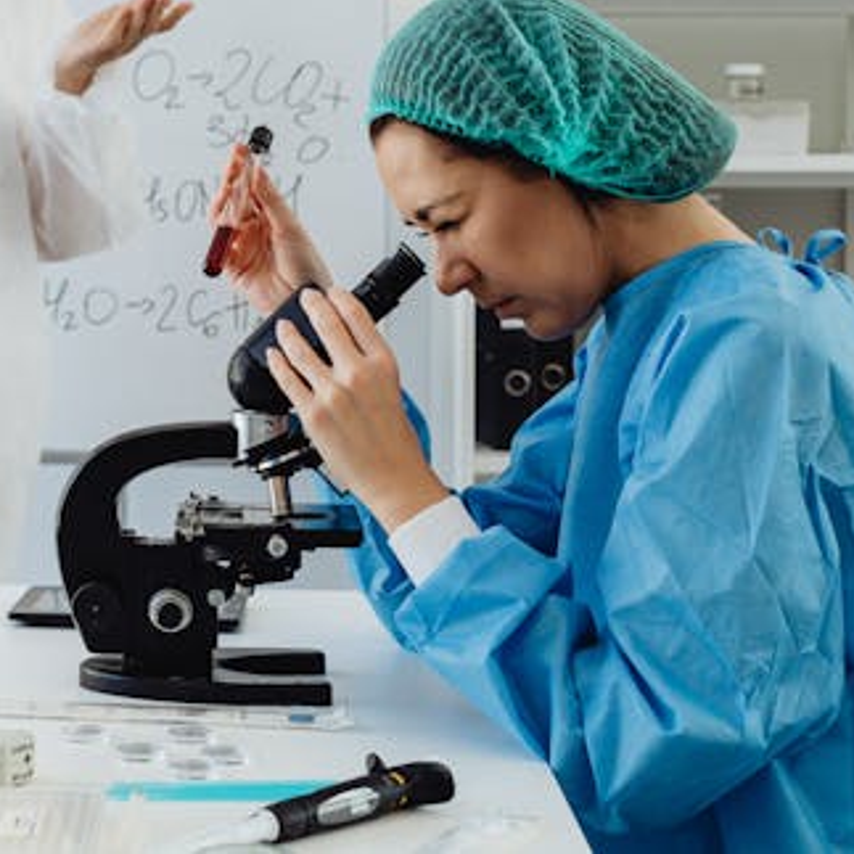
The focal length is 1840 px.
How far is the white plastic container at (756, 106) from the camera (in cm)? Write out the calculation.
Edges: (761, 63), (761, 157)
Real span: about 14.4 cm
Span in pixels = 157 - 63 = 94 px
Distance from the camera = focal length * real span / span in pixels = 1840 * 14.4 / 94 = 281.9 cm
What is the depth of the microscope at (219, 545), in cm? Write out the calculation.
Edges: (401, 245), (300, 708)
Real span: about 37.9 cm
Span in pixels = sqrt((401 - 300)^2 + (708 - 245)^2) = 474 px
Distance from the camera = focal length * real span / span in pixels = 1840 * 37.9 / 474 = 147.1 cm
